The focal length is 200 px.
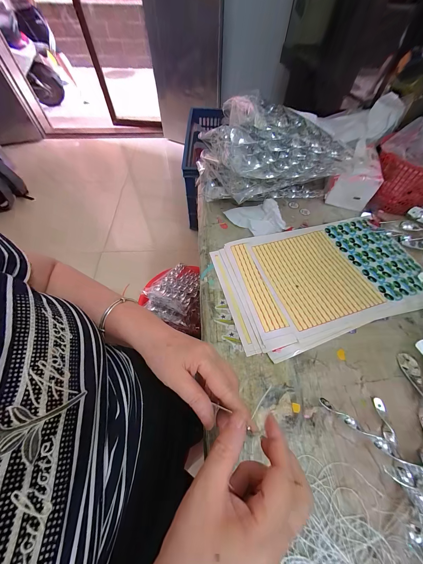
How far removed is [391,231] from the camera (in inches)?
18.17

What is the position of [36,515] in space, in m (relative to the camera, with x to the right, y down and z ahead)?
(-0.108, 0.144, 0.124)

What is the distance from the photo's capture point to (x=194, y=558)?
0.411 ft

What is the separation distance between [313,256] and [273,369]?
247 mm

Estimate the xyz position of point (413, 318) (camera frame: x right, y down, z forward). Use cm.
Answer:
(35.5, 6.4, 35.6)

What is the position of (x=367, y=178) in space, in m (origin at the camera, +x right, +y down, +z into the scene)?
(0.359, -0.239, 0.465)

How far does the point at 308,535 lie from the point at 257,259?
37.2cm

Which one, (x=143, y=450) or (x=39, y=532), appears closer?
(x=39, y=532)

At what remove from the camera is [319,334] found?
0.328m

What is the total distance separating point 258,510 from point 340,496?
0.586 ft

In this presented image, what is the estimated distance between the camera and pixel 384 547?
212 millimetres

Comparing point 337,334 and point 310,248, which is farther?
point 310,248

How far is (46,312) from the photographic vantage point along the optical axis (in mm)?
176

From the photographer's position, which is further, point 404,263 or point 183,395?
point 404,263

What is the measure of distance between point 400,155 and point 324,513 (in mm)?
641

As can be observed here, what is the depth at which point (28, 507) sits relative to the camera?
0.123 metres

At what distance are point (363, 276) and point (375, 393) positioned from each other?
205 millimetres

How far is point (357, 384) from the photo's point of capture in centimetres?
29.9

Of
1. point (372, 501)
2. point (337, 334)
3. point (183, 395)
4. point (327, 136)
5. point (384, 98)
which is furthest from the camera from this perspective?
point (384, 98)

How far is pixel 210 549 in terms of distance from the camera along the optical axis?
0.126 metres

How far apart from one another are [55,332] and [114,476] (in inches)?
5.84

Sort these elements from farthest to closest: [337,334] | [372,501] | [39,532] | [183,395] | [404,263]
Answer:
[404,263] > [337,334] > [372,501] > [183,395] > [39,532]

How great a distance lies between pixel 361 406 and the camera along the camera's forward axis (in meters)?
0.282
